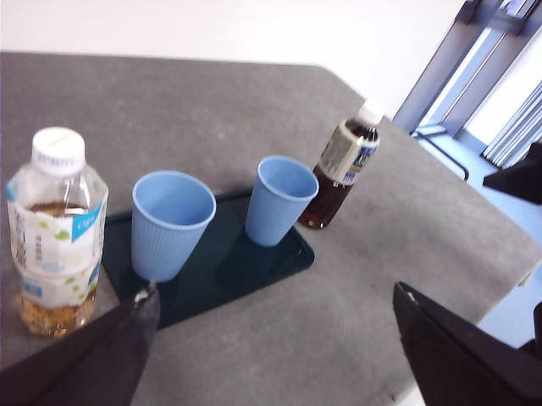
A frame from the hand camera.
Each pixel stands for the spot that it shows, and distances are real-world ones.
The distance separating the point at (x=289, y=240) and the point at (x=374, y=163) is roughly 36.6 centimetres.
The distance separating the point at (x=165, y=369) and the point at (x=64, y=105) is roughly 45.3 centimetres.
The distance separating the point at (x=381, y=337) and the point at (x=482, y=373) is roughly 45.7 centimetres.
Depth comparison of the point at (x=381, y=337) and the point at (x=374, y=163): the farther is the point at (x=374, y=163).
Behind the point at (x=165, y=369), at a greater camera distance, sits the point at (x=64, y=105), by 23.1 centimetres.
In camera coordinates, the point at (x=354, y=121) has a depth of 52.4 centimetres.
